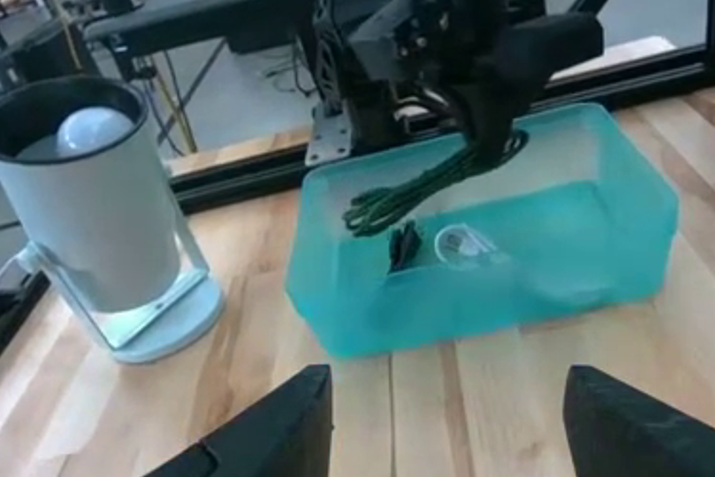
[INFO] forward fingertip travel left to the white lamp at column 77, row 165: 0.368 m
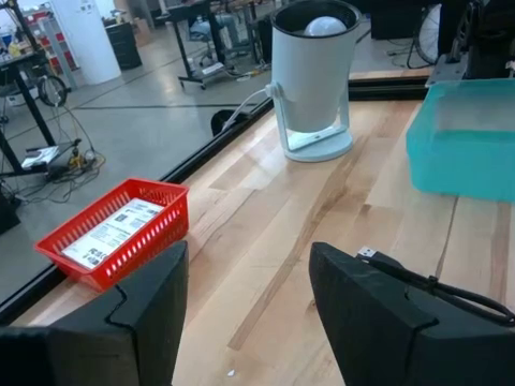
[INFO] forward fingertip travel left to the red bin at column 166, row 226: 0.346 m
